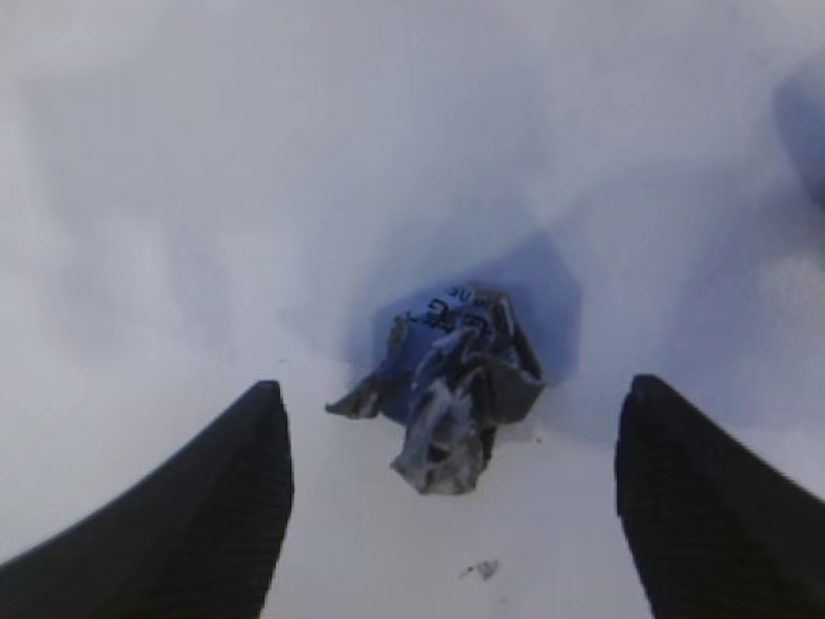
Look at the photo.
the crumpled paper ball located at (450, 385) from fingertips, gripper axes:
right by 0.0cm; up by 0.6cm; back by 0.5cm
